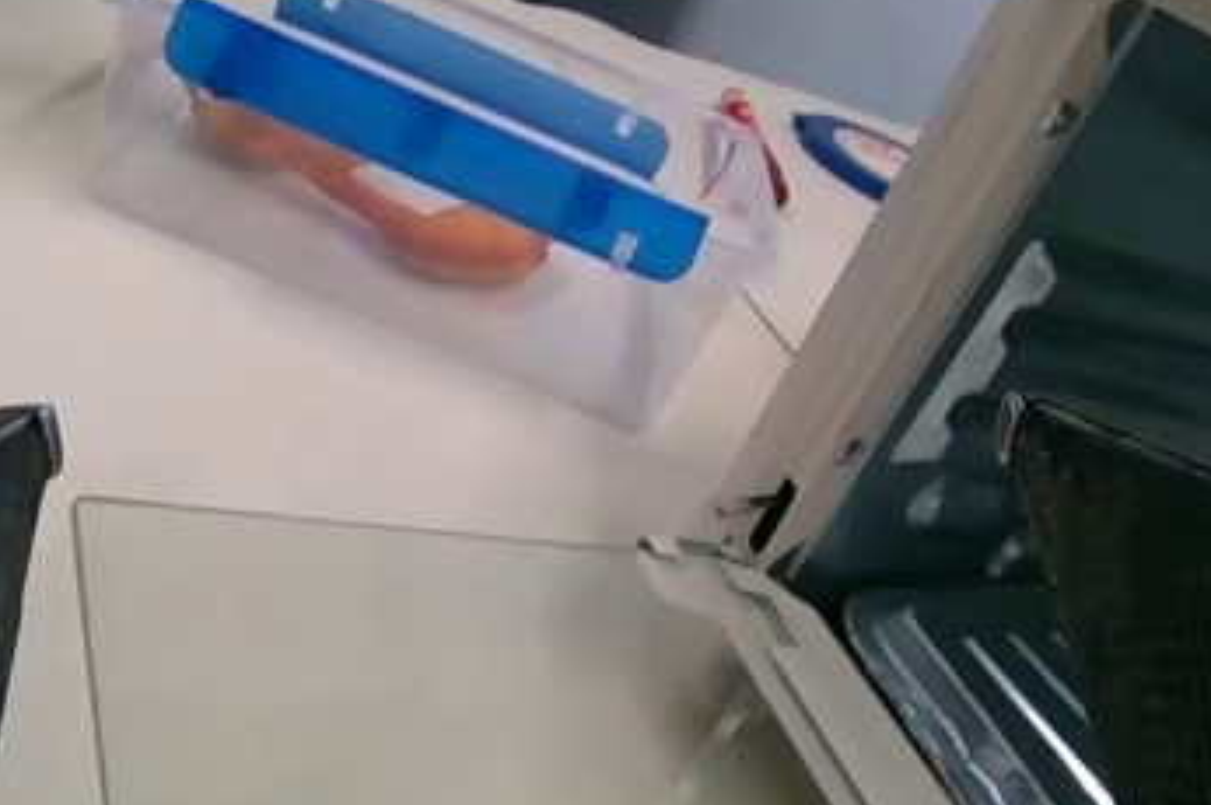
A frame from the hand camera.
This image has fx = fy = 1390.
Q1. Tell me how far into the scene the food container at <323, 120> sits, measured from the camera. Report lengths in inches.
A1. 14.9 inches

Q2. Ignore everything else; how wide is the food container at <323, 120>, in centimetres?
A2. 18.8 centimetres

